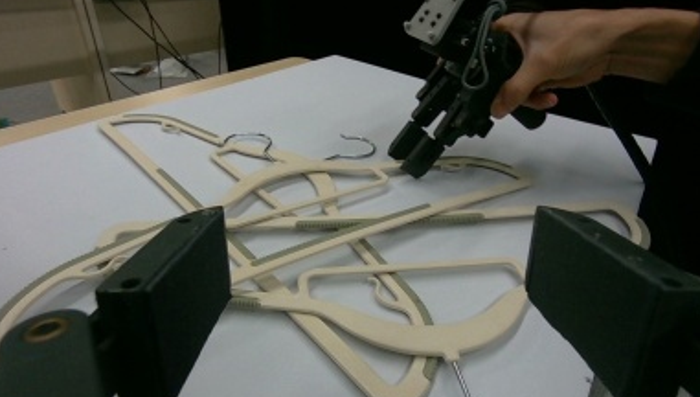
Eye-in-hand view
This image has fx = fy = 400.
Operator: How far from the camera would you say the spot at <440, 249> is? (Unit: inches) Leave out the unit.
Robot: 11.9
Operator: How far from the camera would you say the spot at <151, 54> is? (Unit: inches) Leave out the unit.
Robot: 64.4
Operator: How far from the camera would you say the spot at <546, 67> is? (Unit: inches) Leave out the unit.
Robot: 12.6
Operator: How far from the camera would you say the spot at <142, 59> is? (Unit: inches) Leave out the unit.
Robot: 63.9
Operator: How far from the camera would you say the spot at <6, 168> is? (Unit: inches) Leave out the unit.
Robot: 13.5
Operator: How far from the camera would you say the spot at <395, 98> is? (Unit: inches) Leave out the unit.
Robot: 22.1
